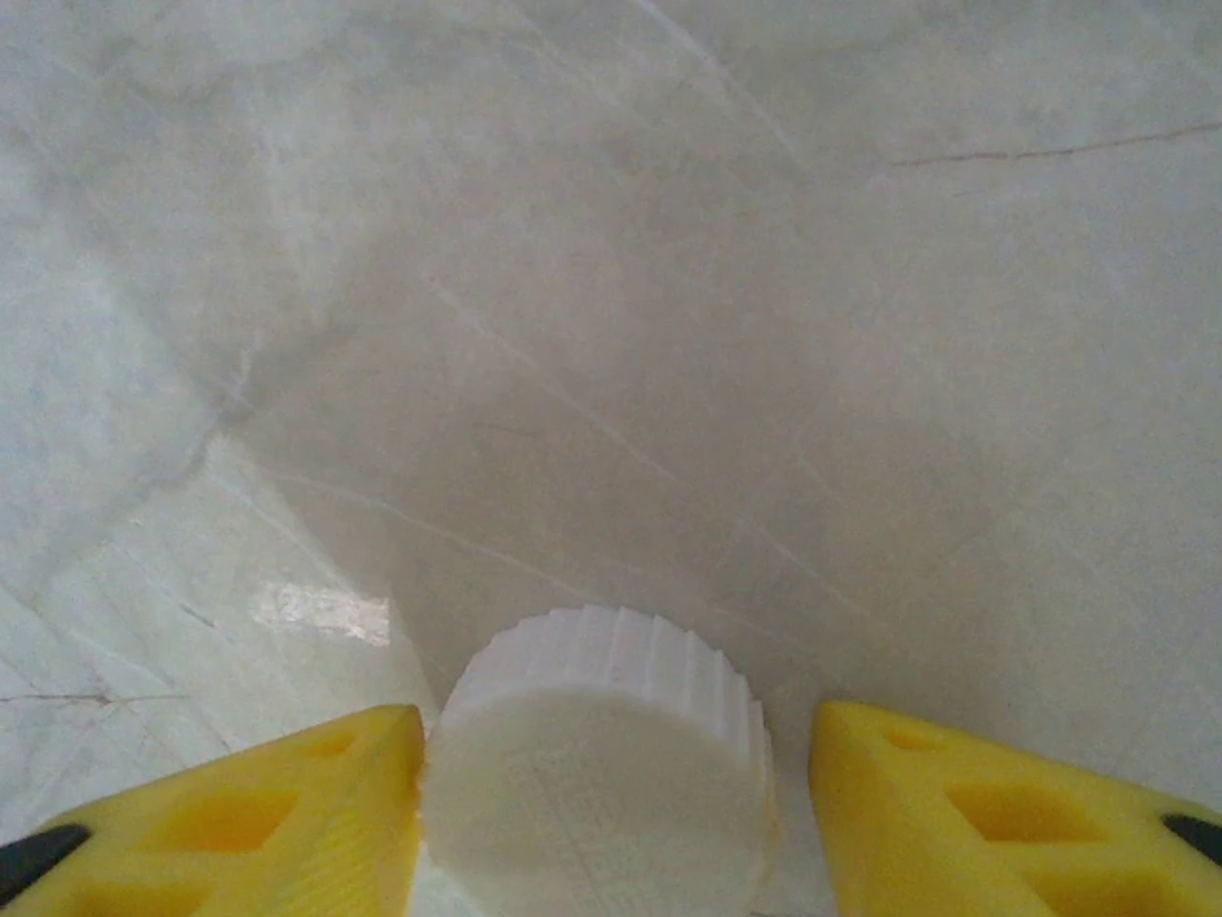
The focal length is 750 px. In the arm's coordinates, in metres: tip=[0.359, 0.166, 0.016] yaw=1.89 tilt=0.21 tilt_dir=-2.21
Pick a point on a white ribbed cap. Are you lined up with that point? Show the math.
White ribbed cap: at (598, 765)
Spot straight below the gripper: (614, 744)
Offset right in the image ≈ -0.001 m
Offset up in the image ≈ 0.006 m (measured in the arm's xy plane; from this camera angle, the point appears below the landing spot)
Image right, in the arm's axes = (cos(yaw), sin(yaw)) = (cos(1.89), sin(1.89)) = (-0.314, 0.949)
Image up, in the arm's axes = (-sin(yaw), cos(yaw)) = (-0.949, -0.314)
Move = offset right × image right + offset up × image up = -0.001 × (-0.314, 0.949) + 0.006 × (-0.949, -0.314) = (-0.005, -0.003) m
New position = tip + move = (0.359, 0.166) + (-0.005, -0.003) = (0.354, 0.163) m
Length of the move = √((-0.005)² + (-0.003)²) = 0.006 m
Lined up (within 0.02 m)? 0.006 < 0.02, so yes
